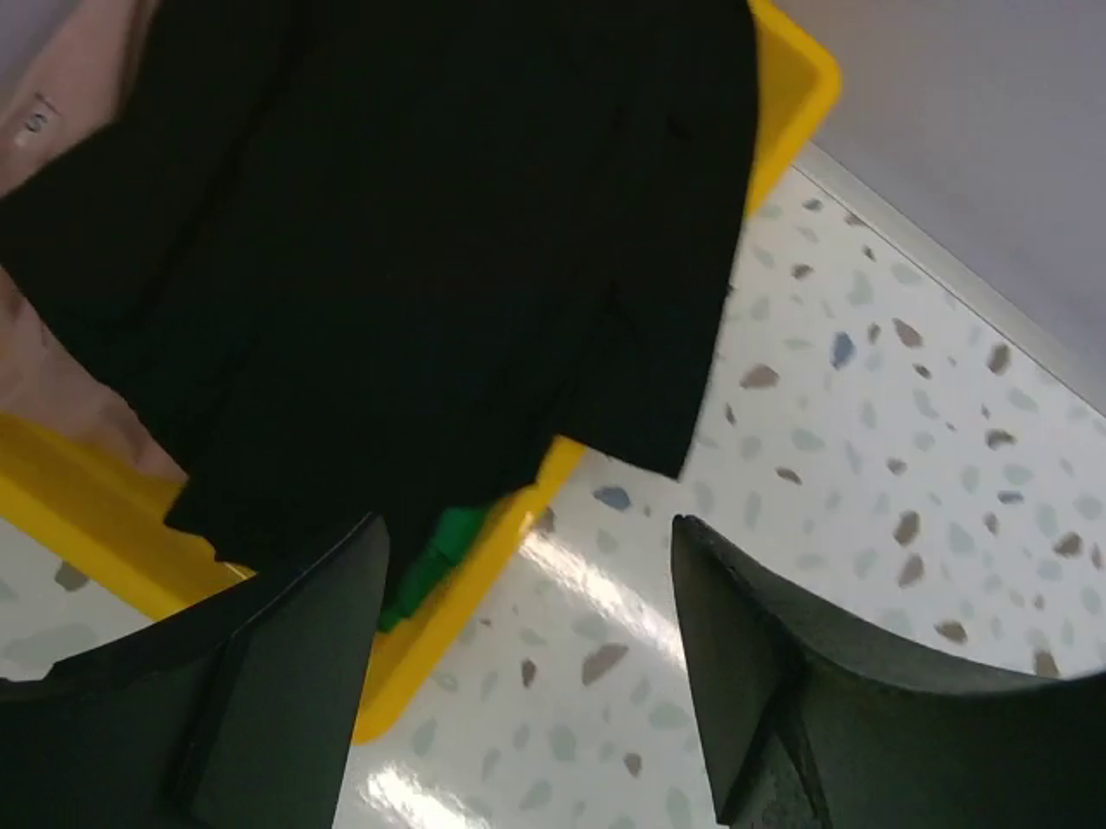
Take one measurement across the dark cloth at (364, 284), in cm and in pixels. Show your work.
True size ≈ 26.4 cm
Opposite edges: (18, 284), (726, 284)
Apparent size = 726 − 18 = 708 px
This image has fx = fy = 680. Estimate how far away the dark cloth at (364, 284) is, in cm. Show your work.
Depth = focal length × true size ÷ apparent size = 680 × 26.4 ÷ 708 = 25.4 cm
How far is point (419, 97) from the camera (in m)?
0.242
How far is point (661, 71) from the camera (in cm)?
26.8
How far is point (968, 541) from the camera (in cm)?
37.0
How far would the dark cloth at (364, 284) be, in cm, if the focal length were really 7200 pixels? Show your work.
Depth = focal length × true size ÷ apparent size = 7200 × 26.4 ÷ 708 = 268.5 cm
